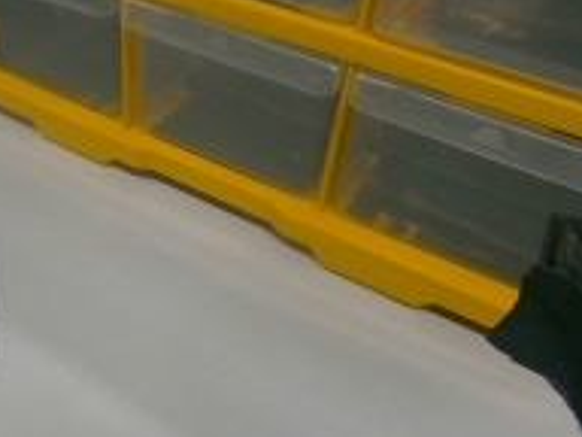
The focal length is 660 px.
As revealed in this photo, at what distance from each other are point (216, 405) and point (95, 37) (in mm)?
200

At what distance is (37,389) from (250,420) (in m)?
0.089

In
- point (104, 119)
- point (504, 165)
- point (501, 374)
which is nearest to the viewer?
point (504, 165)

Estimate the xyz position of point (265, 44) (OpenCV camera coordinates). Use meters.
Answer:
(-0.012, -0.077, 0.292)

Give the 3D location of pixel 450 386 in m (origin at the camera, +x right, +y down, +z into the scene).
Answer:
(0.067, 0.073, 0.299)

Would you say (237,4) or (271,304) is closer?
(237,4)

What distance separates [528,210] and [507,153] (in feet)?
0.107

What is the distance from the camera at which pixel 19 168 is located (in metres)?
0.367

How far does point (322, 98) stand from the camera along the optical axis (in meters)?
0.299

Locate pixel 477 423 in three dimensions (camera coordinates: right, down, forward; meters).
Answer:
(0.075, 0.085, 0.287)

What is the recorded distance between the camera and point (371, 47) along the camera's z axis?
0.896 ft

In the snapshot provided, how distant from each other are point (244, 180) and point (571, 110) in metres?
0.157

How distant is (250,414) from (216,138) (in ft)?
0.472

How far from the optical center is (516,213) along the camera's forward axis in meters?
0.290

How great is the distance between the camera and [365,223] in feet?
1.084

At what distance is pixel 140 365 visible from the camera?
281mm

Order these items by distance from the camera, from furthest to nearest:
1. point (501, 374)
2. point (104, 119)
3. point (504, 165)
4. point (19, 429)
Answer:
point (104, 119)
point (501, 374)
point (504, 165)
point (19, 429)

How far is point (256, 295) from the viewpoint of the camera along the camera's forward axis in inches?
12.66

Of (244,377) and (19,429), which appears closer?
(19,429)

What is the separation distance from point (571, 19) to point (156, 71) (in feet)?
0.625

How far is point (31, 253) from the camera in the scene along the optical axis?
0.319 meters

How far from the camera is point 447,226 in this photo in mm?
310

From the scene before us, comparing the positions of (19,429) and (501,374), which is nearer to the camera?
(19,429)
